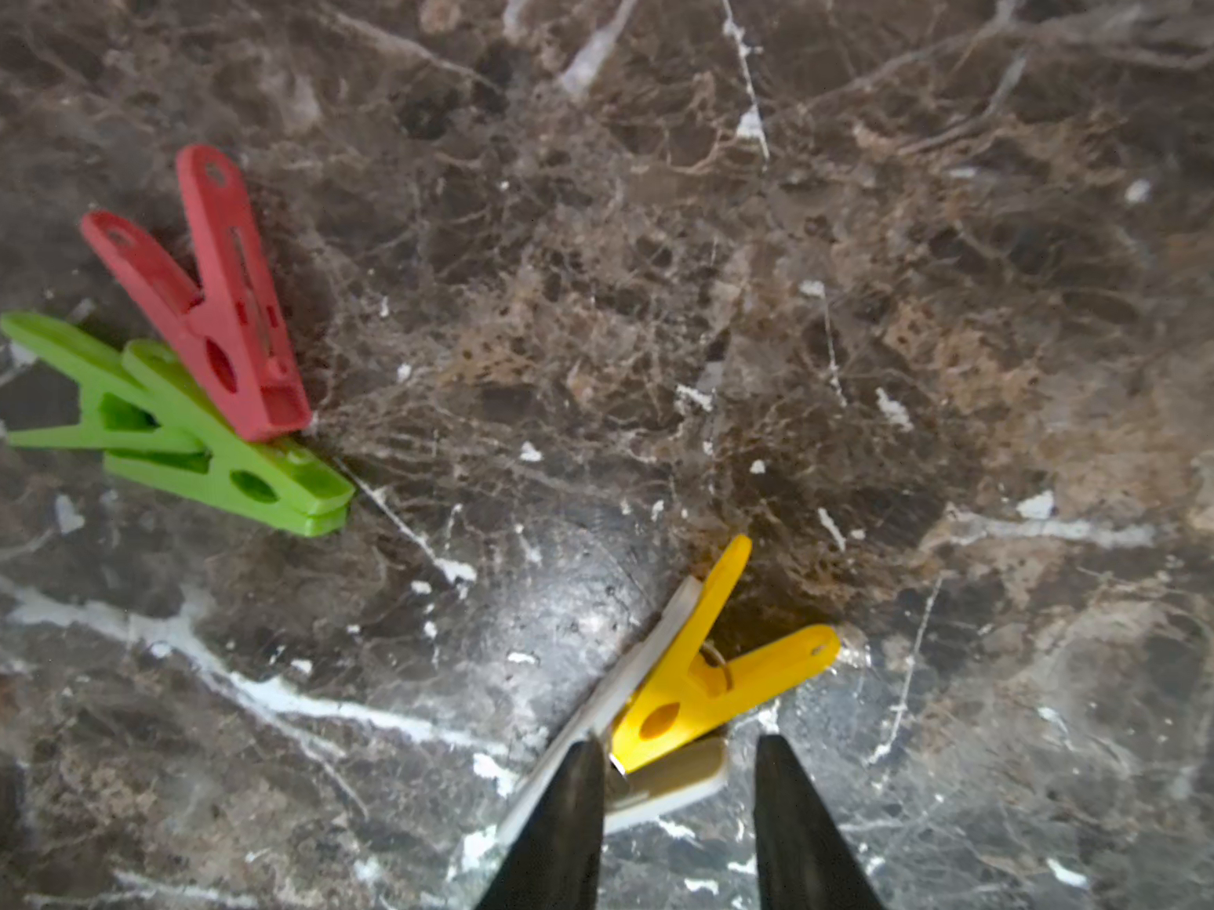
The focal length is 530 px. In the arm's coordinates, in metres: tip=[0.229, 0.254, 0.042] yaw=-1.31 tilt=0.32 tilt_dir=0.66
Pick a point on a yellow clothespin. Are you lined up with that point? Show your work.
Yellow clothespin: at (692, 697)
Going straight down, the gripper lands at: (691, 700)
Offset right in the image ≈ 0.000 m
Offset up in the image ≈ 0.001 m
Image right, in the arm's axes = (cos(yaw), sin(yaw)) = (cos(-1.31), sin(-1.31)) = (0.258, -0.966)
Image up, in the arm's axes = (-sin(yaw), cos(yaw)) = (0.966, 0.258)
Move = offset right × image right + offset up × image up = 0.000 × (0.258, -0.966) + 0.001 × (0.966, 0.258) = (0.001, 0.000) m
New position = tip + move = (0.229, 0.254) + (0.001, 0.000) = (0.230, 0.254) m
Length of the move = √(0.001² + 0.000²) = 0.001 m
Lined up (within 0.02 m)? 0.001 < 0.02, so yes
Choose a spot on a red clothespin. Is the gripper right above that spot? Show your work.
Red clothespin: at (222, 328)
Going straight down, the gripper lands at: (691, 700)
Offset right in the image ≈ -0.099 m
Offset up in the image ≈ 0.074 m
Image right, in the arm's axes = (cos(yaw), sin(yaw)) = (cos(-1.31), sin(-1.31)) = (0.258, -0.966)
Image up, in the arm's axes = (-sin(yaw), cos(yaw)) = (0.966, 0.258)
Move = offset right × image right + offset up × image up = -0.099 × (0.258, -0.966) + 0.074 × (0.966, 0.258) = (0.046, 0.115) m
New position = tip + move = (0.229, 0.254) + (0.046, 0.115) = (0.275, 0.369) m
Length of the move = √(0.046² + 0.115²) = 0.124 m
Lined up (within 0.02 m)? 0.124 ≥ 0.02, so no
